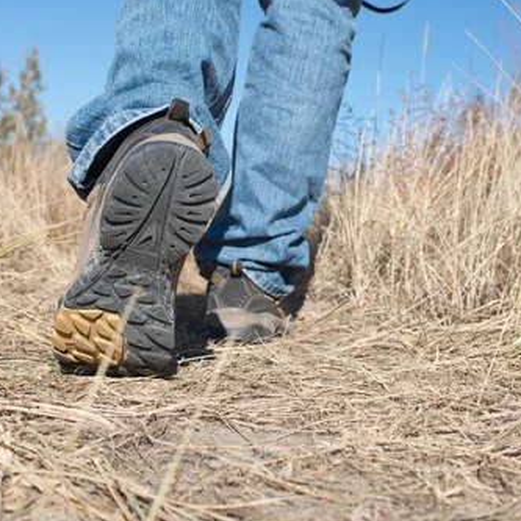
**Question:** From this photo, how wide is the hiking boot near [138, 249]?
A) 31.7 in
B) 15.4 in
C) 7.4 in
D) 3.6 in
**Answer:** D

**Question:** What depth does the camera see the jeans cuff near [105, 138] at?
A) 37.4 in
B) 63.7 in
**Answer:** A

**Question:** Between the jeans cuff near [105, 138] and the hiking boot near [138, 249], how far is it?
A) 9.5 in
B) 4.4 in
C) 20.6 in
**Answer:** B

